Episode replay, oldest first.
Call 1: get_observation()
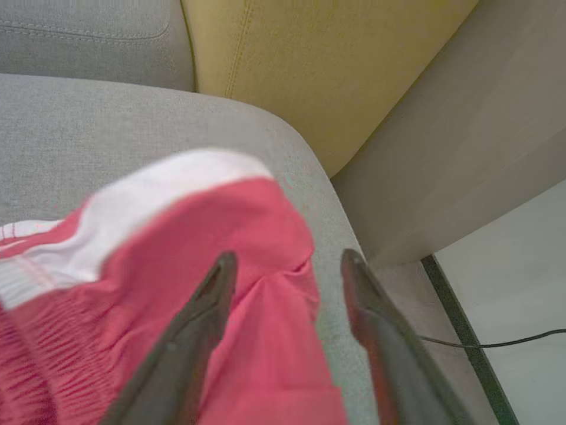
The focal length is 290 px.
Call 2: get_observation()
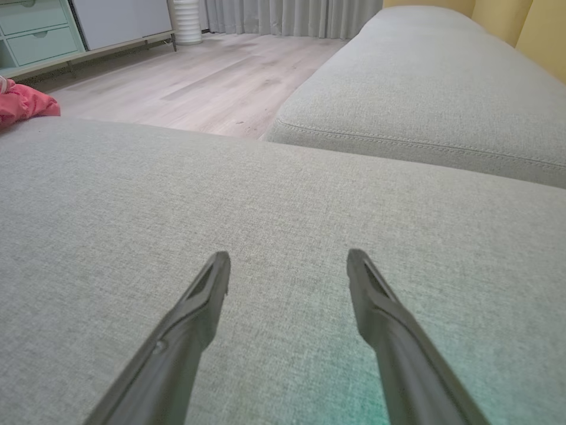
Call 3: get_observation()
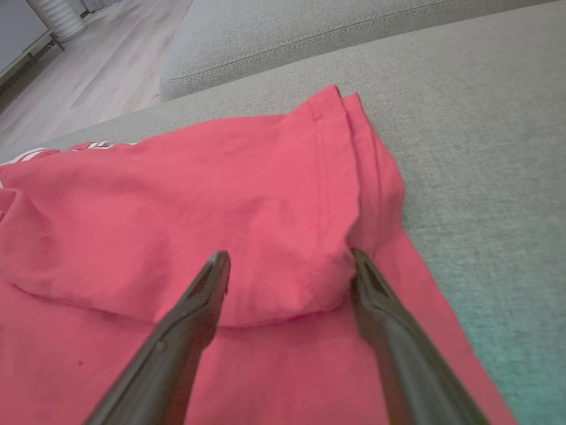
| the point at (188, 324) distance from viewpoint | 74 millimeters |
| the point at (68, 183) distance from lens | 164 millimeters |
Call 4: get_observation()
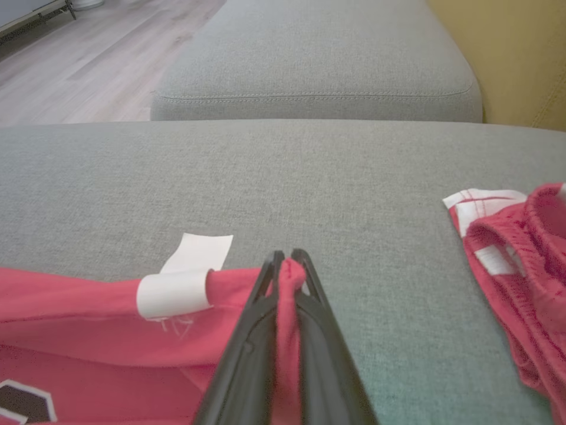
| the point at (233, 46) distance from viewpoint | 527 millimeters |
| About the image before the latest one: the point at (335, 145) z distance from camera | 132 millimeters |
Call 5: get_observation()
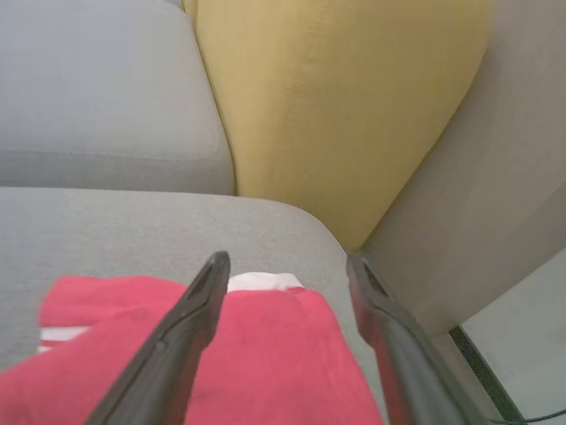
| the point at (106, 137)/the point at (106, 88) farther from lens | the point at (106, 88) |
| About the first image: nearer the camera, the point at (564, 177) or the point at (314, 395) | the point at (314, 395) |
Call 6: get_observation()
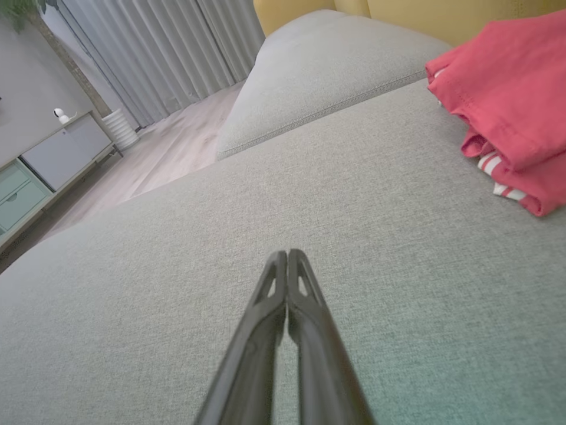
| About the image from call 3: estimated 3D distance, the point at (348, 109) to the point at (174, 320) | 125 millimeters |
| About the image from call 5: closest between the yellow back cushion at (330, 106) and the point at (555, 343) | the yellow back cushion at (330, 106) |
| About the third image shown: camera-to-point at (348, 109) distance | 148 millimeters |
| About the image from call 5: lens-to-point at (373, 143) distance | 453 millimeters |
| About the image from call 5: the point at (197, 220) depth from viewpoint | 321 millimeters |
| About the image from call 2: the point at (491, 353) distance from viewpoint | 111 millimeters |
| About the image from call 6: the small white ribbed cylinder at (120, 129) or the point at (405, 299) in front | the point at (405, 299) |
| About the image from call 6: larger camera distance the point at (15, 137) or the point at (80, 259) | the point at (15, 137) |
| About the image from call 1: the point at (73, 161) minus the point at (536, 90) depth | -146 millimeters |
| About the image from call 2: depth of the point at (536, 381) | 102 millimeters |
